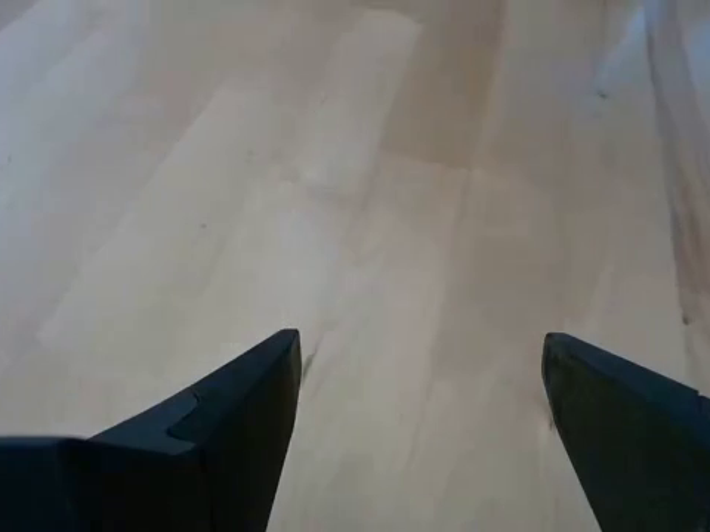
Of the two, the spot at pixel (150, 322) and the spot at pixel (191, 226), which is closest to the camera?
the spot at pixel (150, 322)

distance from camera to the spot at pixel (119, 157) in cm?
22.6 centimeters

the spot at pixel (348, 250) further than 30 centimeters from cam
no

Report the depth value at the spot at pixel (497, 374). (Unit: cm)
17.0 centimeters

